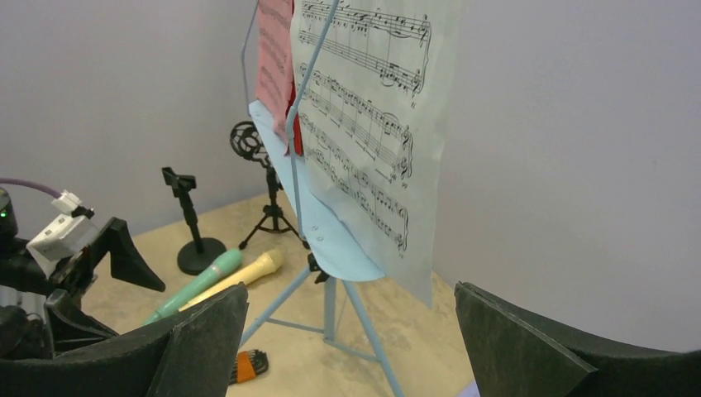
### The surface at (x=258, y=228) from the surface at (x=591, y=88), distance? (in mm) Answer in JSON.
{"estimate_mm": 715}

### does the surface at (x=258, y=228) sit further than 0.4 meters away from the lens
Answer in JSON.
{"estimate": true}

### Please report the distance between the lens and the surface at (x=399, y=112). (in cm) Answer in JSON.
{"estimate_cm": 17.0}

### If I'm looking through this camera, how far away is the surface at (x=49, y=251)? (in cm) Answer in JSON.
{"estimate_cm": 37.4}

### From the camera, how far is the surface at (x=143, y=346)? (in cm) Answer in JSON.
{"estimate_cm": 7.6}

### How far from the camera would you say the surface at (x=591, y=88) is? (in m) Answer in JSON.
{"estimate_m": 0.476}

